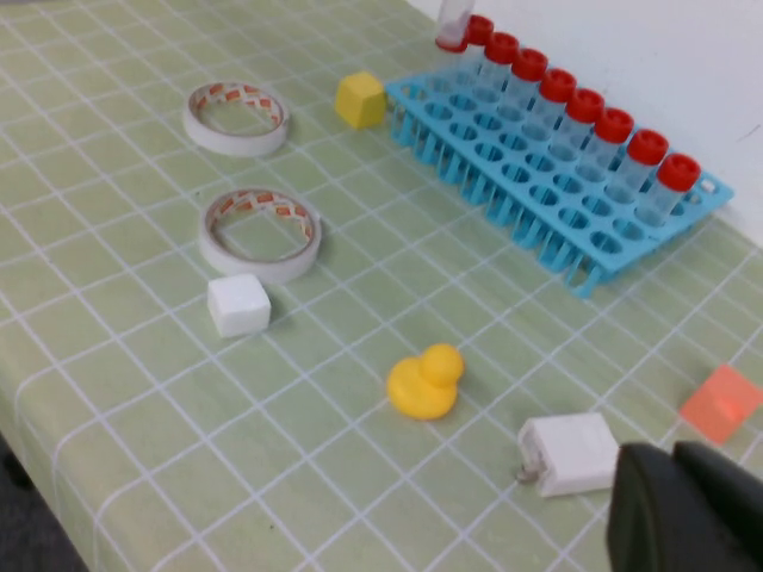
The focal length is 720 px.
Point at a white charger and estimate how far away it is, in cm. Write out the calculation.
Position in the image: (571, 451)
Endpoints: (564, 414), (571, 494)
Span in pixels = √((571 − 564)² + (494 − 414)²) = 80 px
Physical span ≈ 5.0 cm
Depth = focal length × physical span ÷ span in pixels = 720 × 5.0 ÷ 80 = 45.0 cm
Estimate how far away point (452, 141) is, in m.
0.624
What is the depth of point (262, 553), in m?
0.397
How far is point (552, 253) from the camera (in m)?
0.612
